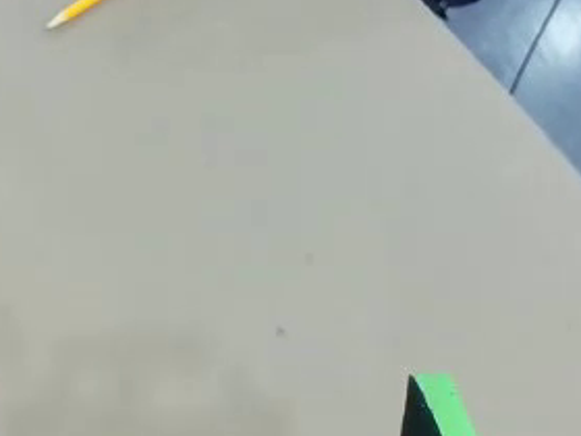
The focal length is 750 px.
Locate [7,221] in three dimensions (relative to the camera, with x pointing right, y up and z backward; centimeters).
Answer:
(-17.7, -0.3, -45.1)

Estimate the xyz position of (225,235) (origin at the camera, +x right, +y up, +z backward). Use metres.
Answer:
(-0.041, -0.011, -0.481)

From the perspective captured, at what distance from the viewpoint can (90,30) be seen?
0.496 metres

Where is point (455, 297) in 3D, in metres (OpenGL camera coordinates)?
(0.113, -0.055, -0.506)

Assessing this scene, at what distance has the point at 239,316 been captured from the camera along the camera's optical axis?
47.0 cm

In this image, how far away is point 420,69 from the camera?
1.789 feet

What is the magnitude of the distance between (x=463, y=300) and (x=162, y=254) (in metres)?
0.205

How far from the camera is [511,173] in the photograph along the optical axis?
0.540 m

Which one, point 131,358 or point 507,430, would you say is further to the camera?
point 507,430

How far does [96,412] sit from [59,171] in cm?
15.4

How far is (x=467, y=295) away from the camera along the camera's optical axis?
1.667 feet

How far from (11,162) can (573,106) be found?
4.690 ft

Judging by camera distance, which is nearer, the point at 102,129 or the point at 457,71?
the point at 102,129

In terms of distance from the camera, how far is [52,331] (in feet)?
1.447

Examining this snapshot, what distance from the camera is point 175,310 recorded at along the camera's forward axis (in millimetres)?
462

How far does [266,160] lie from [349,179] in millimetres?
58

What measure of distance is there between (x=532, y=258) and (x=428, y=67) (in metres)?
0.158

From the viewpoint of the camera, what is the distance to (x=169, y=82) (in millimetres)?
499

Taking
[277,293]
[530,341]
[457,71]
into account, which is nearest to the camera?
[277,293]

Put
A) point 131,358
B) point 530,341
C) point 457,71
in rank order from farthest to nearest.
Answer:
point 457,71 → point 530,341 → point 131,358

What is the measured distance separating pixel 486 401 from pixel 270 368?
0.494 ft

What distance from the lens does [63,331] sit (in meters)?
0.443

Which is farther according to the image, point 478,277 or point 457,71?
point 457,71
